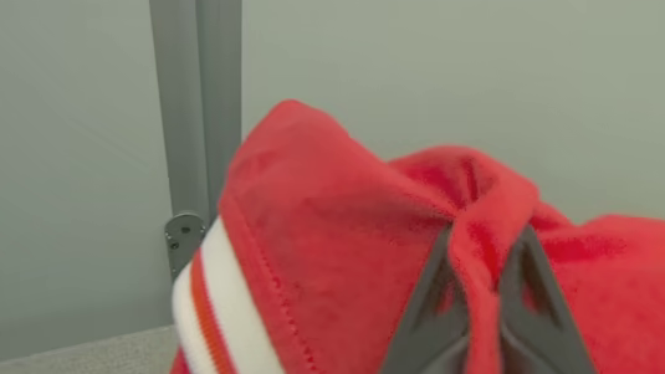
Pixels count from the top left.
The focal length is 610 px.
<question>Report the depth value at pixel (114,5). Use metres. Roughly is fine.</question>
<answer>0.51 m</answer>
<question>Report the depth value at pixel (83,71). Use metres. Roughly is fine.</question>
<answer>0.53 m</answer>
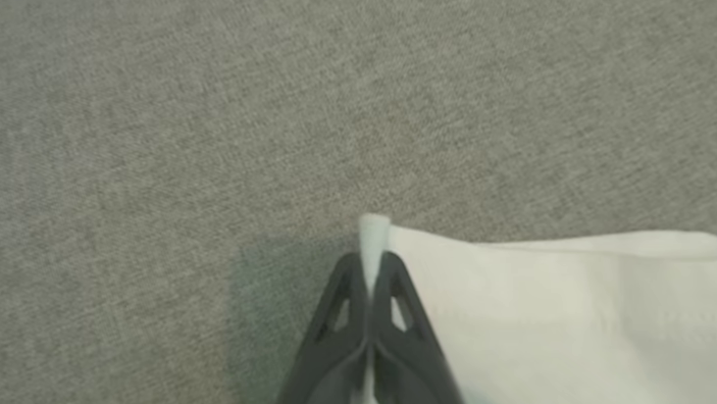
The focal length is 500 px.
<question>Report the depth value at pixel (201,101). Use metres. Roughly is fine.</question>
<answer>0.13 m</answer>
<question>Report the depth value at pixel (138,198). Use metres. Roughly is fine.</question>
<answer>0.12 m</answer>
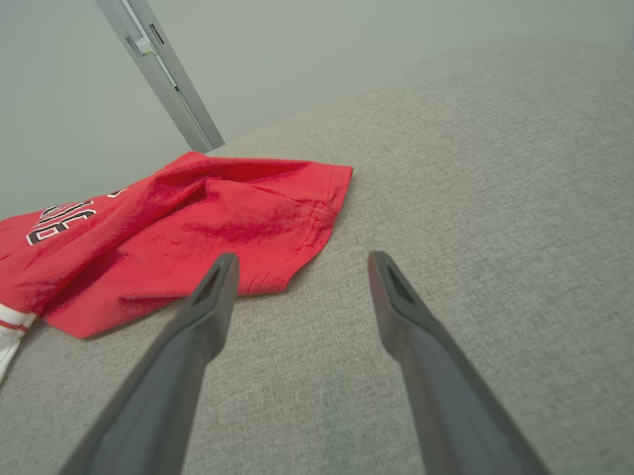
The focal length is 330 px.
<question>Report the depth value at pixel (119,300). Use metres. Roughly is fine.</question>
<answer>0.20 m</answer>
<question>Report the depth value at pixel (86,42). Use metres. Roughly is fine.</question>
<answer>0.54 m</answer>
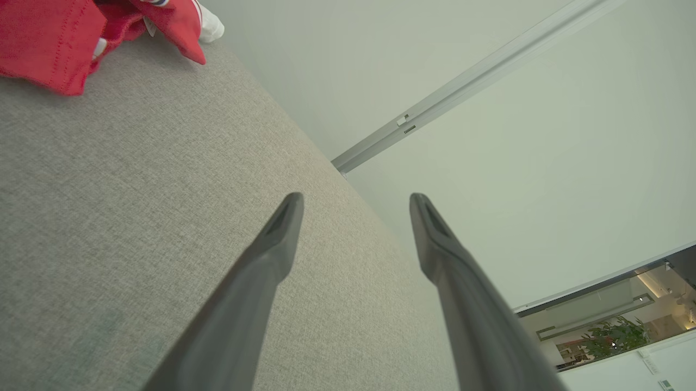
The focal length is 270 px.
<question>Report the depth value at pixel (207,174). Use metres. Roughly is fine.</question>
<answer>0.23 m</answer>
<question>Report the depth value at pixel (187,310). Use metres. Roughly is fine.</question>
<answer>0.16 m</answer>
